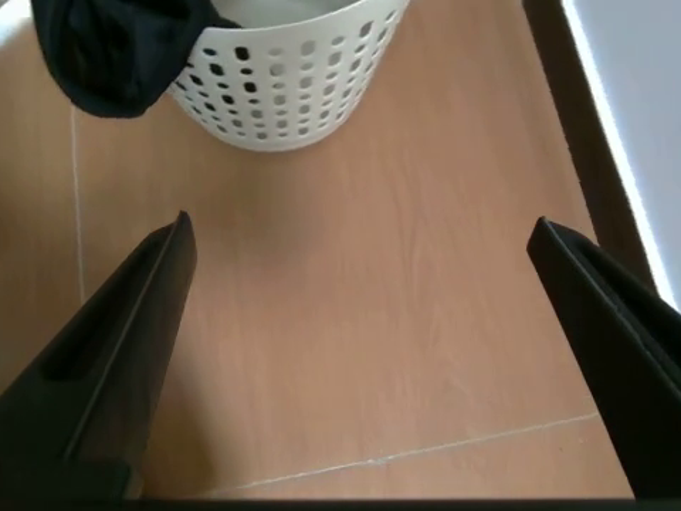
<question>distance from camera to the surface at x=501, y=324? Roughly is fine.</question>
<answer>The camera is 73 centimeters from the surface at x=501, y=324.</answer>
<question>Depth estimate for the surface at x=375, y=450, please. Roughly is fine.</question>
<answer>Maybe 67 centimeters.</answer>
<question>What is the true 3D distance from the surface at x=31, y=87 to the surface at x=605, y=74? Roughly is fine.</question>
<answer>94 centimeters or so.</answer>
